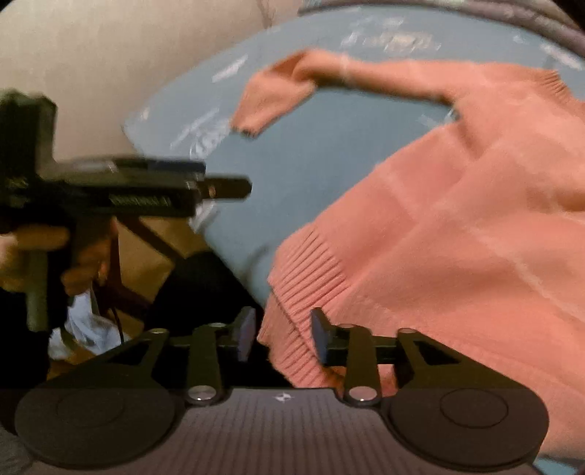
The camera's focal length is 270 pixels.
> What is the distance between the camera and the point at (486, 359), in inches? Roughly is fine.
About 5 in
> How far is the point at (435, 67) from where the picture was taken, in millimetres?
About 296 mm
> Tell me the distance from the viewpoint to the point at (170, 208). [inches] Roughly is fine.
About 6 in
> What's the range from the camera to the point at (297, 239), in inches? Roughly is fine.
About 9 in
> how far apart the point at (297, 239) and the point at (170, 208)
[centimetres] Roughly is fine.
About 11 cm
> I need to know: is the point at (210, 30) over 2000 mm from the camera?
No
